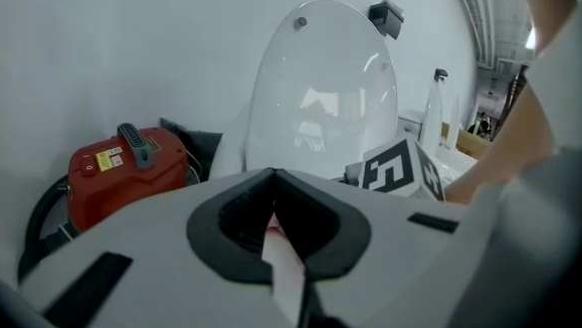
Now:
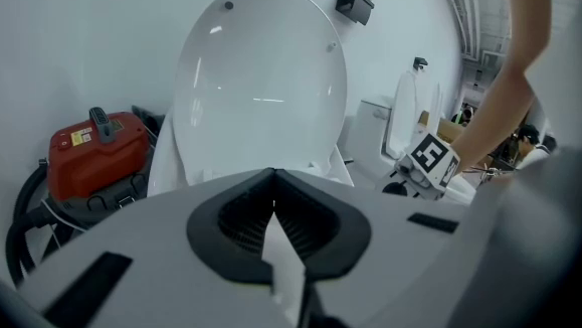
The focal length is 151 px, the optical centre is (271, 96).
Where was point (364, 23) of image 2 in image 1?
[395, 37]
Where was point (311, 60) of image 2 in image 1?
[368, 80]
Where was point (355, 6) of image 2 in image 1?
[388, 20]
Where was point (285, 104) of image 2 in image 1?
[347, 125]
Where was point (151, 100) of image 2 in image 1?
[181, 115]
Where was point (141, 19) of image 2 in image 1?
[174, 28]
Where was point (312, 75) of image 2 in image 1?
[369, 95]
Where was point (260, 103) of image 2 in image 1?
[326, 125]
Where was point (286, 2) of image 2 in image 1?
[348, 20]
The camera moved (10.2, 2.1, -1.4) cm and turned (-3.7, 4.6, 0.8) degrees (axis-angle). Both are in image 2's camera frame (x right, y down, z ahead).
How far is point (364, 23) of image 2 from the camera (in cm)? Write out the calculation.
Same point in image 1: (395, 37)
Lens distortion: too large to triangulate
Depth by eye ≈ 65.2 cm
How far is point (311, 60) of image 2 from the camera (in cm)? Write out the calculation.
Same point in image 1: (368, 80)
Lens distortion: too large to triangulate
Depth by eye ≈ 33.3 cm
